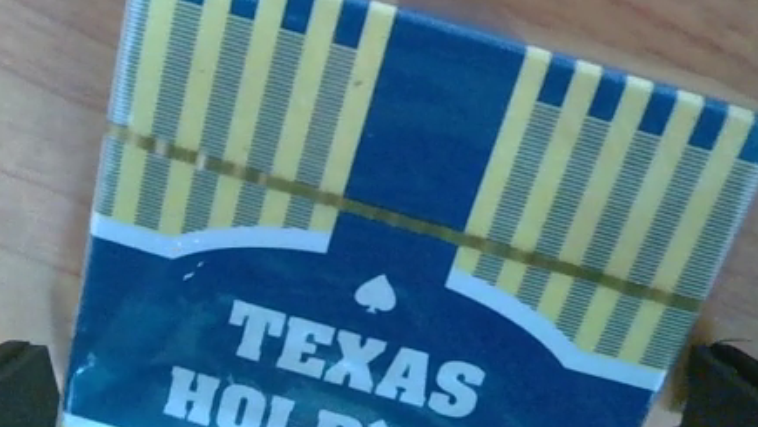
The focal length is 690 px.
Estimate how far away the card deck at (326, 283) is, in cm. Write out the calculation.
Real size ≈ 6.4 cm
Edge pixels: (89, 243), (682, 343)
Size in the image = √((682 - 89)² + (343 - 243)²) = 601 px
Depth = focal length × real size / size in the image = 690 × 6.4 / 601 = 7.3 cm
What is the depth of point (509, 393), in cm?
7.5
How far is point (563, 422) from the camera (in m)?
0.07
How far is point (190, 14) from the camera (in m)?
0.06
